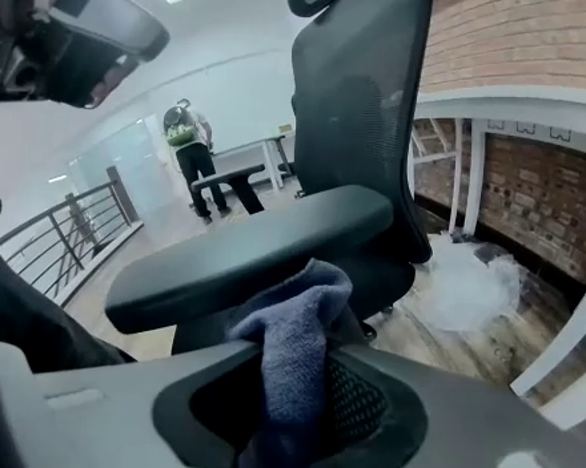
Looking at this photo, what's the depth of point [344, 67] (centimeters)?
Approximately 34.3 cm.
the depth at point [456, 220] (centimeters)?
I'd say 109.0 cm.
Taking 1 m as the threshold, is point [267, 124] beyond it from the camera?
Yes.
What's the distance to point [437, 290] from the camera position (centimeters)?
It's 72.2 cm away.
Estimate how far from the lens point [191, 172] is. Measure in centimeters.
Looks like 210.3 cm.
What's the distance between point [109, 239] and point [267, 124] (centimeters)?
Estimated: 335.6 cm.
